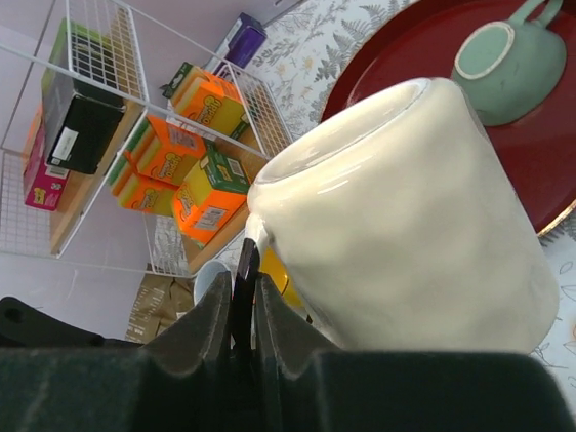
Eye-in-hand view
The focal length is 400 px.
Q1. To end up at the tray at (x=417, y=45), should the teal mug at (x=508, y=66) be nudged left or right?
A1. left

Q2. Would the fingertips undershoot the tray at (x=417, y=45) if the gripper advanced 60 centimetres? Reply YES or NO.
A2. NO

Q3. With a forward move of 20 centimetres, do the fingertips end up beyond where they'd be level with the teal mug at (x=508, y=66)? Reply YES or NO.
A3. NO

